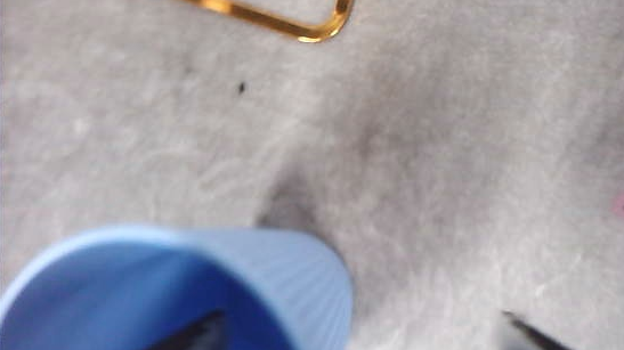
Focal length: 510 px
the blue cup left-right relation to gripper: left
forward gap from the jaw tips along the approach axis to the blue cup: 1.0 inches
